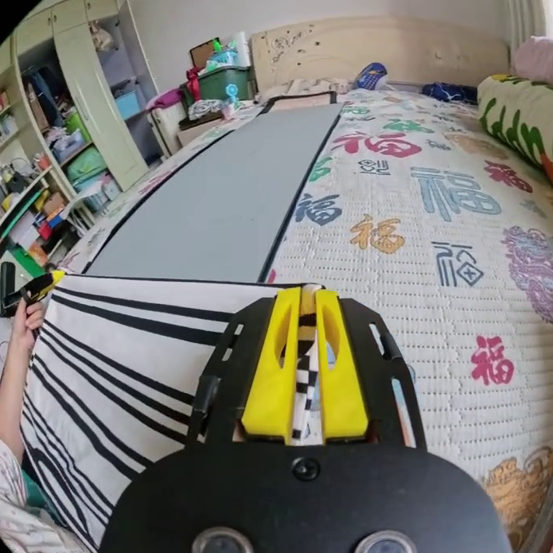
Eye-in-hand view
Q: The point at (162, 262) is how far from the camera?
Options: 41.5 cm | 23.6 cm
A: 41.5 cm
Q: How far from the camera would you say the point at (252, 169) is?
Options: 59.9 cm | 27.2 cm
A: 59.9 cm
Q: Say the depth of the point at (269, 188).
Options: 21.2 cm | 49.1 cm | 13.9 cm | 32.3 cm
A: 49.1 cm
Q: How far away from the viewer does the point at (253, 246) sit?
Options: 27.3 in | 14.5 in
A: 14.5 in
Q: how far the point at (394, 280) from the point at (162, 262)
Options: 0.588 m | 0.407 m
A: 0.407 m
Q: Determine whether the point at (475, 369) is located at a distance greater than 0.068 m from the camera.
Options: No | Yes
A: Yes
